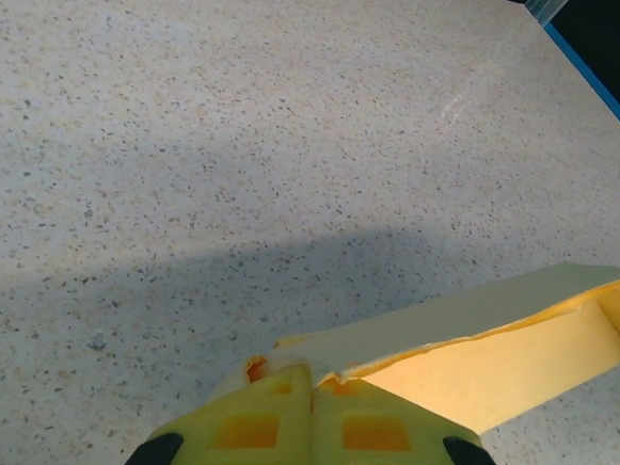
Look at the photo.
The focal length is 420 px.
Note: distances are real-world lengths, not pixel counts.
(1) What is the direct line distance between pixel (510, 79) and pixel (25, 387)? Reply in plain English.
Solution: I get 0.553 m.
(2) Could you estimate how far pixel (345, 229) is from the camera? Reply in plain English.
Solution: Its depth is about 0.282 m.
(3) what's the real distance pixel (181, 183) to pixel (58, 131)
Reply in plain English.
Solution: About 0.076 m apart.
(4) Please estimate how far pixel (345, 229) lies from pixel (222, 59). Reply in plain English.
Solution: Somewhere around 0.170 m.
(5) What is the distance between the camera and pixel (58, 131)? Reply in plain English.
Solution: 0.240 m or so.
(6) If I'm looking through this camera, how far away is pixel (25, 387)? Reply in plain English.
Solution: The camera is 0.171 m from pixel (25, 387).
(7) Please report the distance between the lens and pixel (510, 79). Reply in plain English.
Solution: Around 0.504 m.
